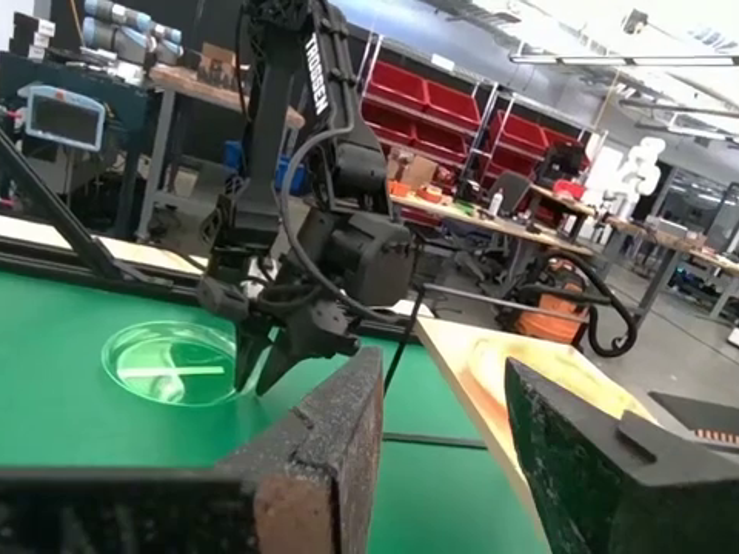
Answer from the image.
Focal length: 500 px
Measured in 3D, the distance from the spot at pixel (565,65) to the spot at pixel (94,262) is 526.6 cm.
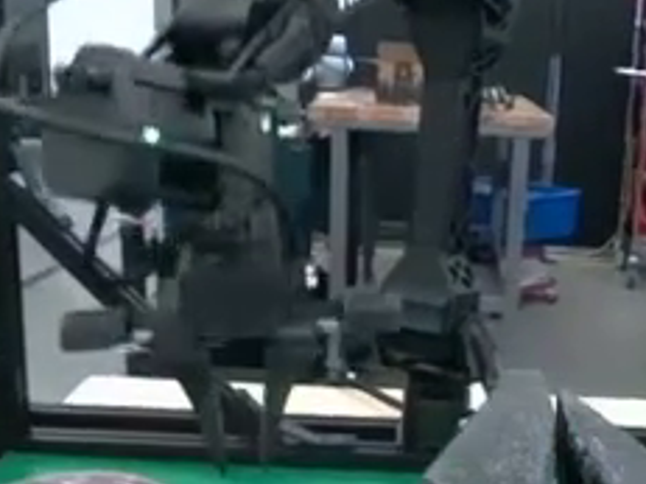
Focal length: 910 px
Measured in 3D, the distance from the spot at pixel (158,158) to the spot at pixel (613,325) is 320.9 cm.
